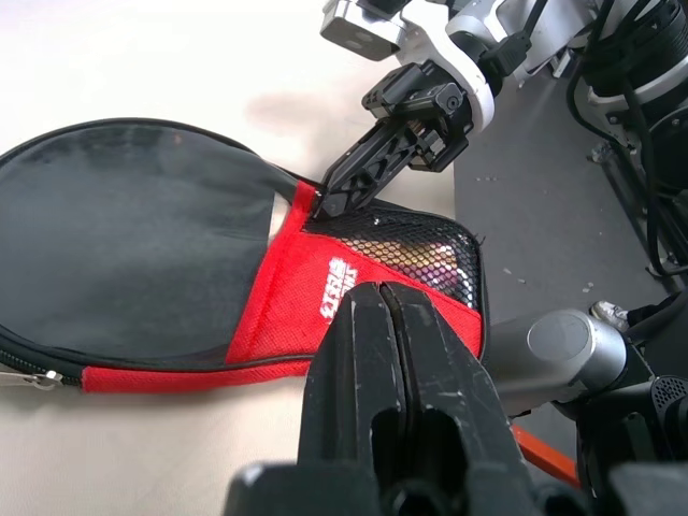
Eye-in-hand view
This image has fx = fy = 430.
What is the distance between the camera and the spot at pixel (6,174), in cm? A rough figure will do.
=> About 22 centimeters.
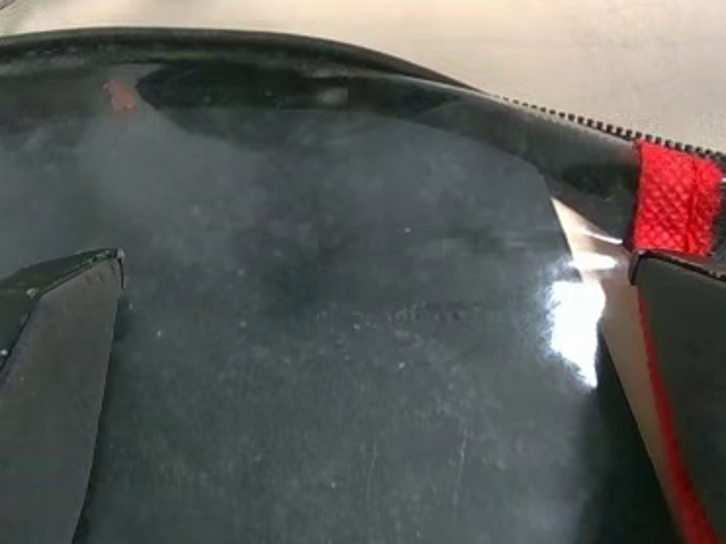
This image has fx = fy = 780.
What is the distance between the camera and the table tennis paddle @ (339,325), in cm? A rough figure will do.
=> About 11 centimeters.
